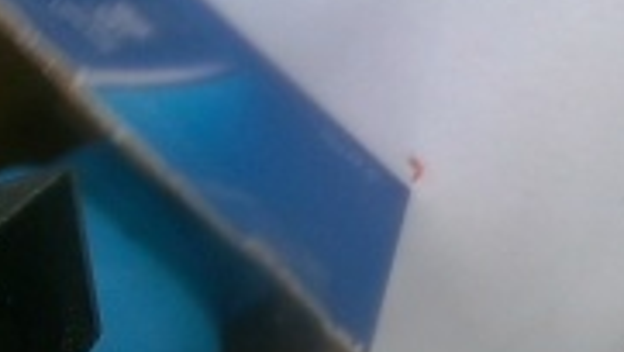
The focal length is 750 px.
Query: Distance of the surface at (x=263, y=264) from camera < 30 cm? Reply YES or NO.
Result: YES
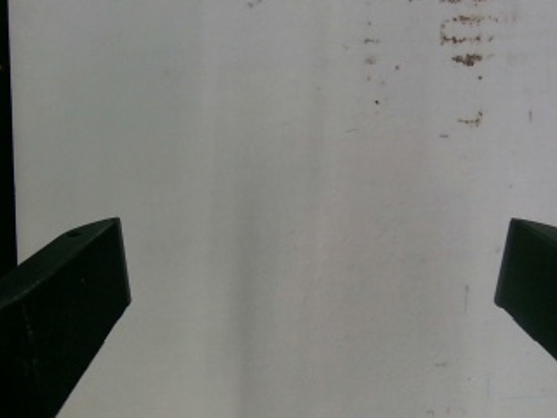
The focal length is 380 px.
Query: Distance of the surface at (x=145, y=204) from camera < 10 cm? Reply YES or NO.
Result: NO
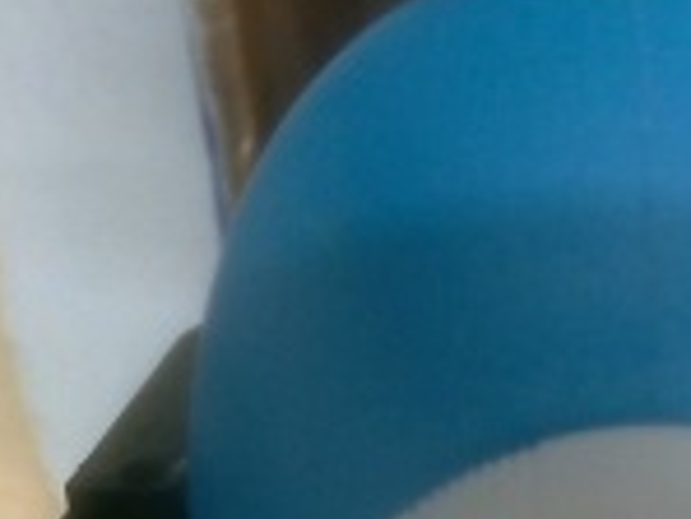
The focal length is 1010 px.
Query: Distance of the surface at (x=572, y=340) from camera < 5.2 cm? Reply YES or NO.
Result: NO
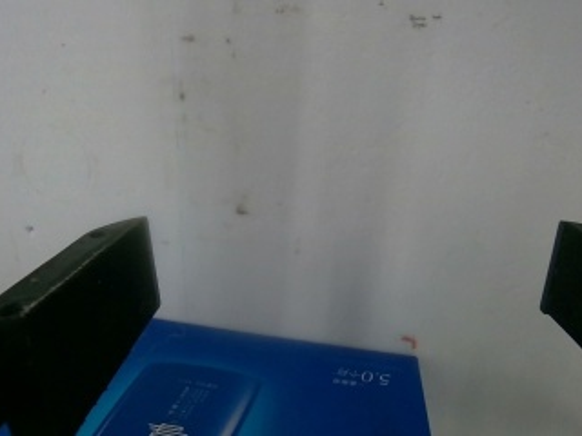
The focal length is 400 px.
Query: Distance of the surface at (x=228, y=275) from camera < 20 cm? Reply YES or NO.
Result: NO
